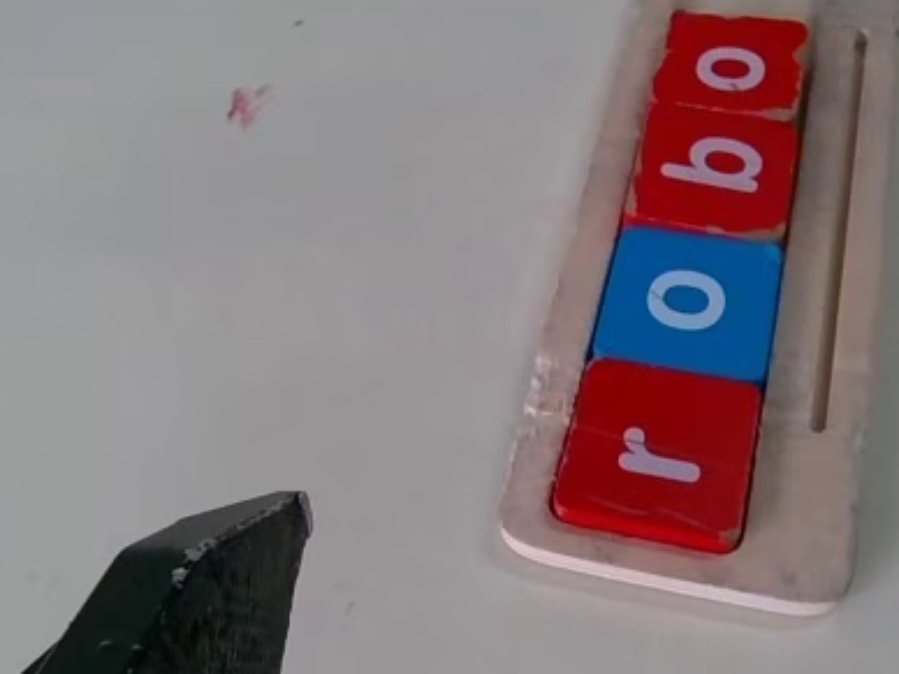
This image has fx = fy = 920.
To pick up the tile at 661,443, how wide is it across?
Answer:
3.0 centimeters
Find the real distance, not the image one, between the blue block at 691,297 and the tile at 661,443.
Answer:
3.0 centimeters
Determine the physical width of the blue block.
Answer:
3.0 centimeters
